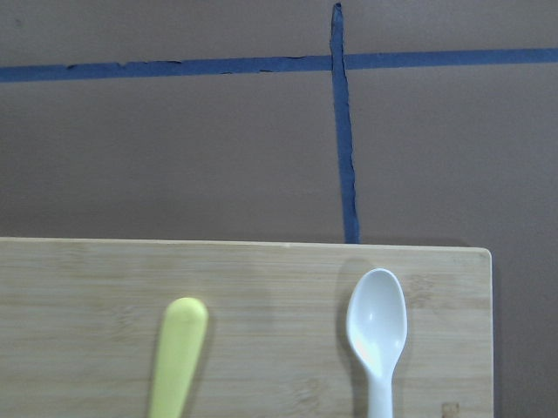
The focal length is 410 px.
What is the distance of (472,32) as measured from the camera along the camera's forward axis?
262 millimetres

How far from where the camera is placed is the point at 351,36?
25.7cm

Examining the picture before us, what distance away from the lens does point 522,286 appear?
0.250m

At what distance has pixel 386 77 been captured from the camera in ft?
0.840

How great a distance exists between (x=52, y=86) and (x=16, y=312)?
0.132 m

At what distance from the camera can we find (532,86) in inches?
10.30

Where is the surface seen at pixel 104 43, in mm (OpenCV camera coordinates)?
(-107, -102, 247)

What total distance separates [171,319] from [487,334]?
0.577 feet

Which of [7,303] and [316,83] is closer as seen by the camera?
[7,303]

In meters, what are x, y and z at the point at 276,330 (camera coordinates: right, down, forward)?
(-0.001, 0.065, 0.223)

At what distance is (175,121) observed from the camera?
0.246 meters

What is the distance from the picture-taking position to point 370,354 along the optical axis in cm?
21.5

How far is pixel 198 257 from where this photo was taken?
0.224 metres

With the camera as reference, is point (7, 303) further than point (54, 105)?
No

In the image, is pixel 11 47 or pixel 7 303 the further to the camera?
pixel 11 47

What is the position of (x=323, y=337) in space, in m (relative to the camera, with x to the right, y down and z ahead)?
(0.025, 0.070, 0.224)

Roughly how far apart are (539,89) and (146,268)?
26.8 centimetres

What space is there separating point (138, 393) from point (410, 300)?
0.512 feet

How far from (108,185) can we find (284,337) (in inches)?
5.31

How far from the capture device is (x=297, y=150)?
0.249 meters

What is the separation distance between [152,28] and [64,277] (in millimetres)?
157
